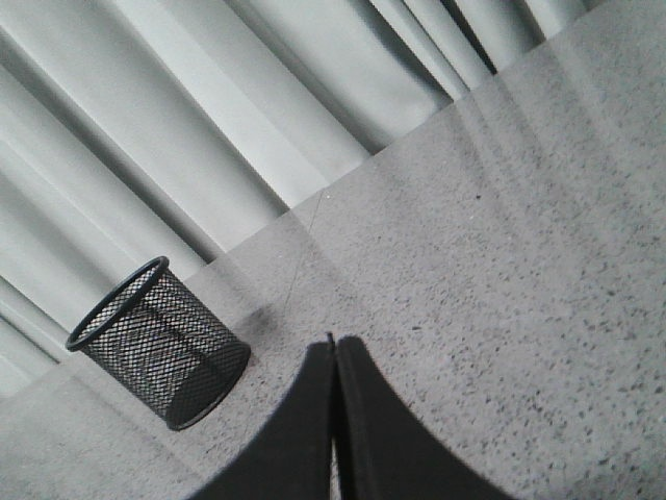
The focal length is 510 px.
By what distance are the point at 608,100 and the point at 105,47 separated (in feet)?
1.797

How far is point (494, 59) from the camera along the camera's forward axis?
56.6 centimetres

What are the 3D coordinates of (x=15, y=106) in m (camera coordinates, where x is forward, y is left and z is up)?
(0.638, 0.399, 0.164)

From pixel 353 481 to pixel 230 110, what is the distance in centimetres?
59.4

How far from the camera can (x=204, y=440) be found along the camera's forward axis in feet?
1.097

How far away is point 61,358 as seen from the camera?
855 millimetres

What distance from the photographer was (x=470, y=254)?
301 millimetres

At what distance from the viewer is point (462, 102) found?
0.548m

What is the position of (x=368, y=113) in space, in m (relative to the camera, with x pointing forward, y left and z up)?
(0.633, -0.040, 0.156)

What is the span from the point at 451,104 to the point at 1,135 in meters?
0.553

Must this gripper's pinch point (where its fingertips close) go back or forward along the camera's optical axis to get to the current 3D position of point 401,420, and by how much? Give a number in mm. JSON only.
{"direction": "back", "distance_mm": 39}

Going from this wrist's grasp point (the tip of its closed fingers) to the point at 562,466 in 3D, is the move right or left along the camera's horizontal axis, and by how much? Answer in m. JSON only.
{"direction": "right", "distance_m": 0.073}

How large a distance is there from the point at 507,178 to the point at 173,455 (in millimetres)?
293

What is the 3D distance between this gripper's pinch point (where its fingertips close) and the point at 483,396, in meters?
0.116

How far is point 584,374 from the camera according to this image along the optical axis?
0.621ft

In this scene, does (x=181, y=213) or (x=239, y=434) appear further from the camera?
(x=181, y=213)

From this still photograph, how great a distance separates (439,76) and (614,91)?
0.257 metres

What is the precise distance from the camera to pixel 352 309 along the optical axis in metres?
0.344

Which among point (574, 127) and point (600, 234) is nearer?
point (600, 234)

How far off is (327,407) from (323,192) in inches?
21.52

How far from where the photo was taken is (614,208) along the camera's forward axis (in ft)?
0.827

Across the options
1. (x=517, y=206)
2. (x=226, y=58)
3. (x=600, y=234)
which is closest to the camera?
(x=600, y=234)

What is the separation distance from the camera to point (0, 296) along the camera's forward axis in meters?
0.794

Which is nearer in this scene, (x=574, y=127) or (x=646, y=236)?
(x=646, y=236)

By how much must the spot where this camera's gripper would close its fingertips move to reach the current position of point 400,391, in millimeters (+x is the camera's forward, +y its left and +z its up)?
(130, -30, -42)

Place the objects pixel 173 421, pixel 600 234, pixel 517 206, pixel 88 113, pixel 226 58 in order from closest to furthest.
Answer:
1. pixel 600 234
2. pixel 517 206
3. pixel 173 421
4. pixel 226 58
5. pixel 88 113

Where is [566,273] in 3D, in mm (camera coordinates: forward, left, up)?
(237, -106, -16)
